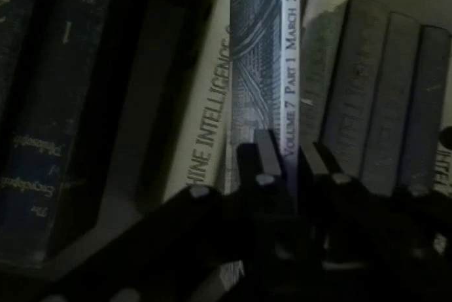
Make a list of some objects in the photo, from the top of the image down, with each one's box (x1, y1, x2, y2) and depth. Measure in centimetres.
- dark gray book: [361, 13, 421, 195]; 40.7 cm
- dark gray book: [398, 26, 451, 191]; 42.0 cm

